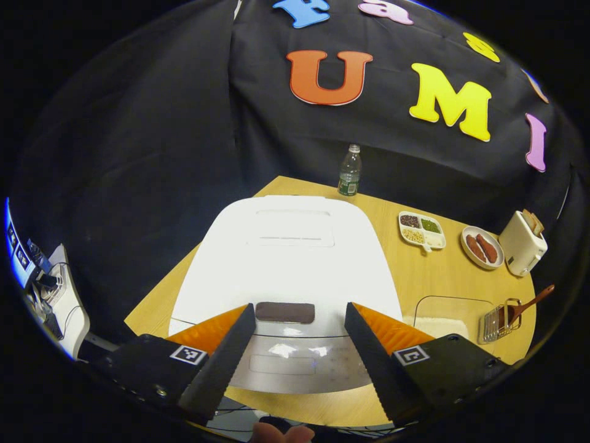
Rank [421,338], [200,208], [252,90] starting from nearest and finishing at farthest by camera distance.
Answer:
[421,338], [252,90], [200,208]

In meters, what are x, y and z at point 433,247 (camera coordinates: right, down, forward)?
(0.385, 0.082, 0.443)

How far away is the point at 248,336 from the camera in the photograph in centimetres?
12.5

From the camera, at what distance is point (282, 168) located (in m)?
0.834

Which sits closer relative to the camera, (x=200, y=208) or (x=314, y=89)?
(x=314, y=89)

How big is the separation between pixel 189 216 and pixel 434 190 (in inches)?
40.74

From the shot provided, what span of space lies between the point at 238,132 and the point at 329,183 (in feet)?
1.580

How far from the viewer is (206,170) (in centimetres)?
75.0

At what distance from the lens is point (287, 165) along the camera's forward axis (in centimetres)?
81.2

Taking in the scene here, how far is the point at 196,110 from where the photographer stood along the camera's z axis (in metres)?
0.578

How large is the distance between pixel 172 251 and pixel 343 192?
0.781 m

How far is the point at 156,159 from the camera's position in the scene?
559mm

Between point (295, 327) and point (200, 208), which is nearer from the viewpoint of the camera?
point (295, 327)

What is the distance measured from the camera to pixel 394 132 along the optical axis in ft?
1.901

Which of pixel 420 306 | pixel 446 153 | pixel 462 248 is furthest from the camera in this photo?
pixel 446 153

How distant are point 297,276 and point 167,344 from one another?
0.156m

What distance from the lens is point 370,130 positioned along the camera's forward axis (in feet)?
1.993

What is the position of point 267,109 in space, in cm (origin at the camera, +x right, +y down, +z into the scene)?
(-12.1, -52.3, 68.6)

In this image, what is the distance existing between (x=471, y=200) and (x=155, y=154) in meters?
1.265

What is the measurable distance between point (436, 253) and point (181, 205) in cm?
93.6

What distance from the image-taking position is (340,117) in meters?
0.621

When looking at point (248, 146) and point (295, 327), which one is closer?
point (295, 327)

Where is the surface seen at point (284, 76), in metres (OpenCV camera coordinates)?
(-0.053, -0.652, 0.575)
